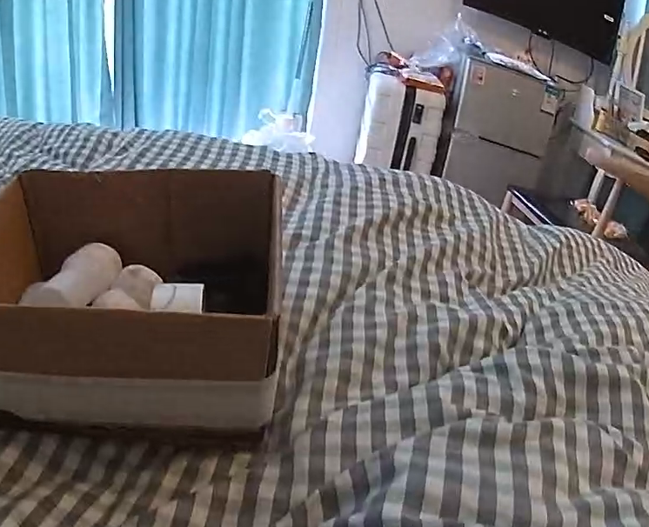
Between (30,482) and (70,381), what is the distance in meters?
0.074

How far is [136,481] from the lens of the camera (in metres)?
0.287

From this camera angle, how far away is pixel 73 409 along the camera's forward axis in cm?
28.0

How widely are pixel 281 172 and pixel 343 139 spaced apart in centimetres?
178.1

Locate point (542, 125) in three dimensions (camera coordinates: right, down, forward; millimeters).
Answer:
(874, -566, 1952)

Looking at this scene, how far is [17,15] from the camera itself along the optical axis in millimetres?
1375

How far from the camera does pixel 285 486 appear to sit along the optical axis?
28.0cm

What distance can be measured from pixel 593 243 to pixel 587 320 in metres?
0.329

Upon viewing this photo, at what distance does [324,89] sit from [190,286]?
2.147 meters

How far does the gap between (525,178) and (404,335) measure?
5.985 ft

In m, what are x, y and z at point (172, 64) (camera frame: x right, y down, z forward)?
(-0.629, -0.936, 2.292)

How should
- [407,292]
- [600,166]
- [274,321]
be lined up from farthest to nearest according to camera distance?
[600,166] > [407,292] > [274,321]

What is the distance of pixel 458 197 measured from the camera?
69.6 cm

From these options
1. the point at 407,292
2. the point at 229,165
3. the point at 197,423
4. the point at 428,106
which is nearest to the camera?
the point at 197,423

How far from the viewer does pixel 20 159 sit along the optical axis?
639mm

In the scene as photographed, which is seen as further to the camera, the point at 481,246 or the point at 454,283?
the point at 481,246

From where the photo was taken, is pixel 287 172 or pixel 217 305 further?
pixel 287 172

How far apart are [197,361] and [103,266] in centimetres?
16.3

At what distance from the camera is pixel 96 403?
28.0 centimetres

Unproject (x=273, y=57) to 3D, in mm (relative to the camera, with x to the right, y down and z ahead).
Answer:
(-178, -943, 2332)

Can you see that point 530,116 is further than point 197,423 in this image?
Yes

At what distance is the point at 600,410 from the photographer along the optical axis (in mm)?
339

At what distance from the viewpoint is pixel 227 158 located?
0.686 meters
